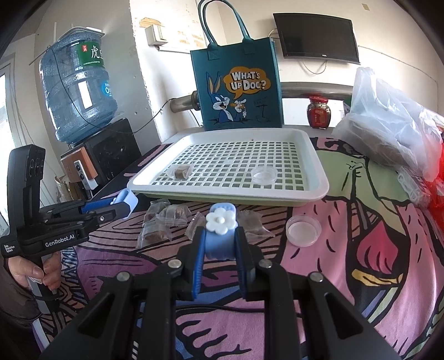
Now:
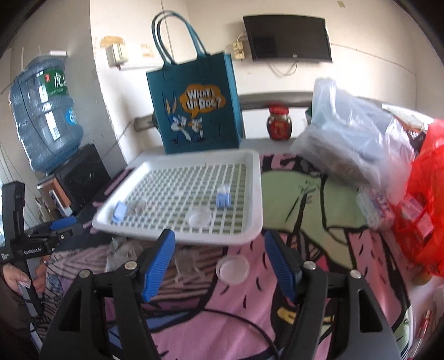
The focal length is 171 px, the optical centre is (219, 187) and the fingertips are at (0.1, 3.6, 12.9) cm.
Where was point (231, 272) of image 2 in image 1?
[300, 233]
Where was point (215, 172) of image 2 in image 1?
[265, 146]
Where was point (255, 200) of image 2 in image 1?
[316, 165]
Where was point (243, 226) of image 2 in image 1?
[305, 189]
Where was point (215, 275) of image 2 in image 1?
[283, 236]
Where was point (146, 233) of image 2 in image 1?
[201, 190]
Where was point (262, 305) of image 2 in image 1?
[337, 266]
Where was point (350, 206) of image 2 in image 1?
[393, 184]
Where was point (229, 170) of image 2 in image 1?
[278, 145]
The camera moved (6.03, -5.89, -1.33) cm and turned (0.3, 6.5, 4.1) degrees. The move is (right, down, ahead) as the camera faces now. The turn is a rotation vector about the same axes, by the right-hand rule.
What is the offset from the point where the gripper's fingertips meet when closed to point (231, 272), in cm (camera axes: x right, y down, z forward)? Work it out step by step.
In image 1: (300, 233)
Lens distortion: too large to triangulate
Estimated depth ≈ 19.6 cm
Right of the camera ≈ 1.4 cm
Down from the camera ≈ 10.8 cm
From the fingertips = (right, down, depth) - fingertips = (1.4, 10.8, 19.6) - (0.1, 3.6, 12.9) = (1.3, 7.2, 6.7) cm
Between the fingers? no
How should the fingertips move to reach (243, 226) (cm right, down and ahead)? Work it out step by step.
In image 1: (305, 189)
Lens distortion: small
Corrected for the turn = (305, 189) rotated by (-0.3, -6.5, -4.1) degrees = (282, 185)
Shift in y = 185 - 226 = -41 px
Pixels from centre = 185 - 187 = -2 px
Depth = (focal length × move down - pixels from centre × move ahead) / shift = (171 × (-5.89) - (-2) × (-1.33)) / (-41) = (-1007.19 - 2.66) / (-41) = -1009.85 / (-41) = 24.6 cm
Right of the camera ≈ 3.5 cm
Down from the camera ≈ 5.9 cm
From the fingertips = (right, down, depth) - fingertips = (3.5, 5.9, 24.6) - (0.1, 3.6, 12.9) = (3.4, 2.3, 11.7) cm
Between the fingers? no
